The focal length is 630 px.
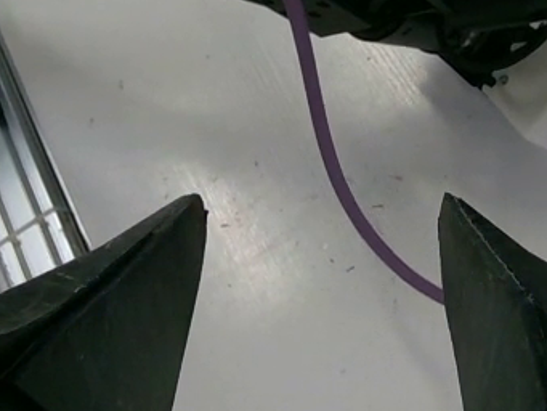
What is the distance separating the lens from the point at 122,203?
55.4 cm

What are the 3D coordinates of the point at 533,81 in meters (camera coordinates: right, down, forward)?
(0.151, -0.072, 0.349)

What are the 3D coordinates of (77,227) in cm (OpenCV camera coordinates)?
(-16.6, 1.7, 56.4)

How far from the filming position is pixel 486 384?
0.100 metres

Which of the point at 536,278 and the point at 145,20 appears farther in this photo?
the point at 145,20

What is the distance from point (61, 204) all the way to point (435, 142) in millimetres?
325

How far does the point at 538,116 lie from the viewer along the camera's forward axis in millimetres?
353

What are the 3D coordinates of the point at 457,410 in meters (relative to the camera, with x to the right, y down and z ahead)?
(0.131, 0.144, 0.451)

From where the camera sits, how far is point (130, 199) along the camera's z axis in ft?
1.811

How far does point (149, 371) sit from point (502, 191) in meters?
0.399

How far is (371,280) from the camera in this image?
48.2 cm

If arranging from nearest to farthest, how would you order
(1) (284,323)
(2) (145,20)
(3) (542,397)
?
(3) (542,397)
(1) (284,323)
(2) (145,20)

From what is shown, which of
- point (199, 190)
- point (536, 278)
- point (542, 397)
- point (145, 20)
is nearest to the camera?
point (542, 397)

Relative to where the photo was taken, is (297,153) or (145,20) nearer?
(297,153)

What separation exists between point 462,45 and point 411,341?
0.762 ft

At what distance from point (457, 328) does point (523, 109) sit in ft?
0.888

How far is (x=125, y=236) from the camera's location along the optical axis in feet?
0.385

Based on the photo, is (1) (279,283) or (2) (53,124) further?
(2) (53,124)

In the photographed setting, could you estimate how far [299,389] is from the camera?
486 mm

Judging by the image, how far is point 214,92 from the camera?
1.789 feet

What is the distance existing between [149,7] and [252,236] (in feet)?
0.778

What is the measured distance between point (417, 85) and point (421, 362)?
21.1 centimetres

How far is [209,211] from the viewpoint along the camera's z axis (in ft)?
1.739
